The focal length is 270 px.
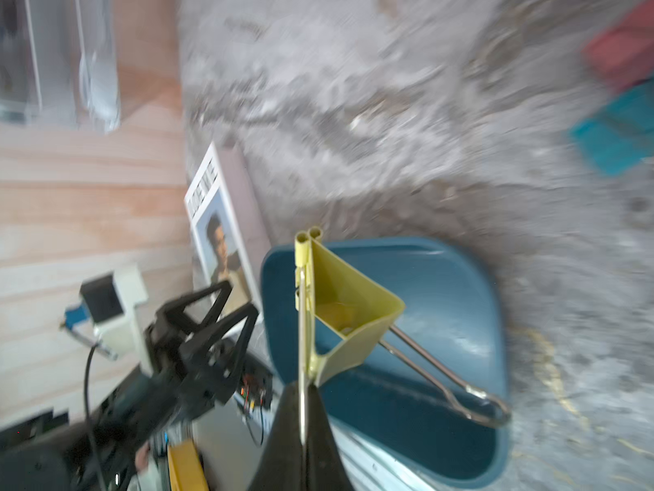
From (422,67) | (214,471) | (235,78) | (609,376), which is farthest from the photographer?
(214,471)

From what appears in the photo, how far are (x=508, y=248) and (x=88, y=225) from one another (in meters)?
0.71

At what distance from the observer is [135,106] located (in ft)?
1.83

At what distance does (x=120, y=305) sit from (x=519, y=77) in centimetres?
34.8

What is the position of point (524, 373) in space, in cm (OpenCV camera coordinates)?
(14.6, 8.9, 22.0)

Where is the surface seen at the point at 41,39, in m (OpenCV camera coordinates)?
(-0.455, -0.306, 0.393)

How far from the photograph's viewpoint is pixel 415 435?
0.24 meters

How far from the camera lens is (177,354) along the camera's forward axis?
0.24 meters

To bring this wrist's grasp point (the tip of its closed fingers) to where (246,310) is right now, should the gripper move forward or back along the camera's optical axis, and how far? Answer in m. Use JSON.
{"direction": "forward", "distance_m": 0.171}

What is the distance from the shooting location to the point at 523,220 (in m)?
0.21

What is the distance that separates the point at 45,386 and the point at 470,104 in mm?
855

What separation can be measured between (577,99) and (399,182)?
0.12 m

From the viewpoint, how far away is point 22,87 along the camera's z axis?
38.6 centimetres

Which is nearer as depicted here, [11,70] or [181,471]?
[11,70]

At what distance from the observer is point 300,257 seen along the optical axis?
10.2 centimetres

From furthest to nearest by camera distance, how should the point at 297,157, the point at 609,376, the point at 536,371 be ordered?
the point at 297,157 → the point at 536,371 → the point at 609,376

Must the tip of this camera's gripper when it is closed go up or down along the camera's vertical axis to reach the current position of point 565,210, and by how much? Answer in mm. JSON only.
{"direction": "up", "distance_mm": 71}

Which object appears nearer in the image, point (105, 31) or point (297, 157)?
point (297, 157)

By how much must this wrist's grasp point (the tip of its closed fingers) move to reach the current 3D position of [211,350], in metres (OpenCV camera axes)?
(-0.098, 0.039, 0.148)

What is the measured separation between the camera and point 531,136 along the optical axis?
20.1 cm

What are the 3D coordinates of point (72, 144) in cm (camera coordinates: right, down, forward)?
(-50.0, -18.5, 49.3)

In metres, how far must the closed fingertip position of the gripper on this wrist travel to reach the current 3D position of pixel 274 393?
0.41

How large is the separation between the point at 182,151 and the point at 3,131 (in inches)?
11.86

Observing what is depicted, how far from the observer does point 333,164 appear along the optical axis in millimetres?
319

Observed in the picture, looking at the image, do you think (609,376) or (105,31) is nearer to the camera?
(609,376)

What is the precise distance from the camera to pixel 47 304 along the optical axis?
506mm

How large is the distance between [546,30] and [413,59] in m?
0.09
